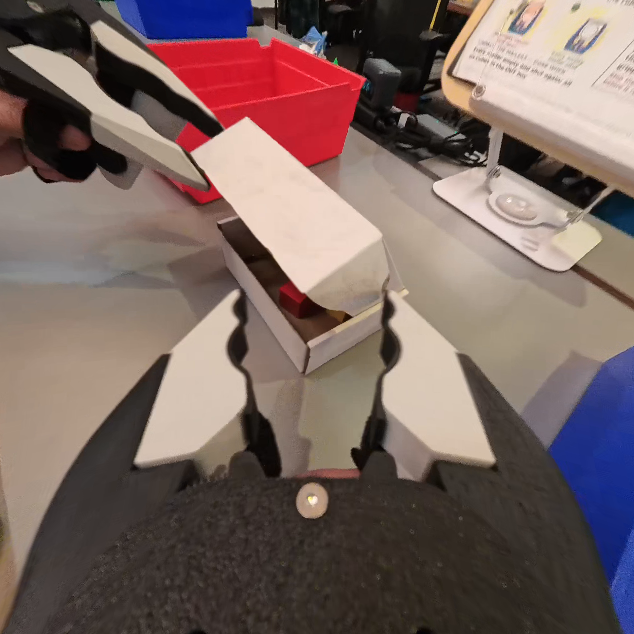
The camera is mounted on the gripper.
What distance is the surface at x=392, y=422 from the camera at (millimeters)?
68 millimeters
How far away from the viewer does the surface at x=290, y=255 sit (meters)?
0.140 meters
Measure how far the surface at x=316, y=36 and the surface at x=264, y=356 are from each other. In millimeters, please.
764 millimeters
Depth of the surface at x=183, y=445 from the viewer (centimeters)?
6.3 centimeters
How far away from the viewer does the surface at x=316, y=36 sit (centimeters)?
60.1 centimeters
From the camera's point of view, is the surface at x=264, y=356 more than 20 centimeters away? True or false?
true
